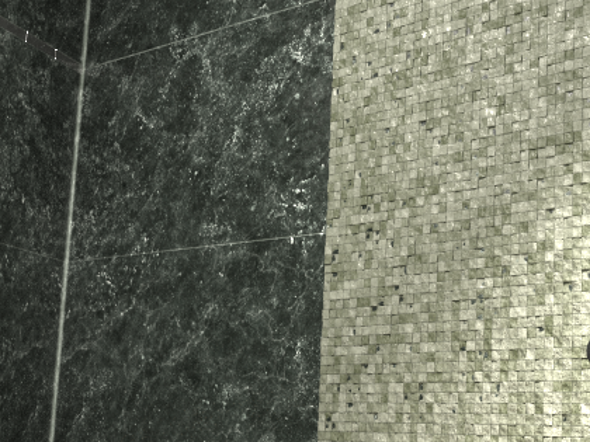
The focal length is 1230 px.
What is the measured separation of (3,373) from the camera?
320 cm

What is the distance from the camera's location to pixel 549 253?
7.54 feet

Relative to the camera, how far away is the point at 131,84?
134 inches

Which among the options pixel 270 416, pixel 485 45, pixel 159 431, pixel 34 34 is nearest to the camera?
pixel 485 45

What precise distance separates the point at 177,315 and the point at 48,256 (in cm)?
52

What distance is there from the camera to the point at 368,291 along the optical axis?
2624 millimetres

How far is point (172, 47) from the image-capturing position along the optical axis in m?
3.29

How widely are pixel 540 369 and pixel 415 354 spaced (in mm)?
311

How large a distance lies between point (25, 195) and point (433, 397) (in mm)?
1378

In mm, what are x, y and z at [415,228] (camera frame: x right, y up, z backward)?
(253, -15, -2560)

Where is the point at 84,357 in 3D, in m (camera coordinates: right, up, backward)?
(-0.57, -0.37, -3.36)

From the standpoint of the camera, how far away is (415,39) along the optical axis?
264 centimetres

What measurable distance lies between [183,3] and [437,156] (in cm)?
105

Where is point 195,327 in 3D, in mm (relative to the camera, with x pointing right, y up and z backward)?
(-242, -263, -3034)

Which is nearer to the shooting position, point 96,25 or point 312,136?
point 312,136

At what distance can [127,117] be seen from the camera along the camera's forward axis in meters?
3.39

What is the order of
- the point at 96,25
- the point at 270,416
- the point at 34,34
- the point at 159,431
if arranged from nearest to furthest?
the point at 270,416
the point at 159,431
the point at 34,34
the point at 96,25

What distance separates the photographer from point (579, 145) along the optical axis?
229cm

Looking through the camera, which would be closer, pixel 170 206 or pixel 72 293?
pixel 170 206

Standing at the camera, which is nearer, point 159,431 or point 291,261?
point 291,261

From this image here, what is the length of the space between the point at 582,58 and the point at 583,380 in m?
0.61

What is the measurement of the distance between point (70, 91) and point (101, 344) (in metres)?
0.74

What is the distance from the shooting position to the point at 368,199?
105 inches
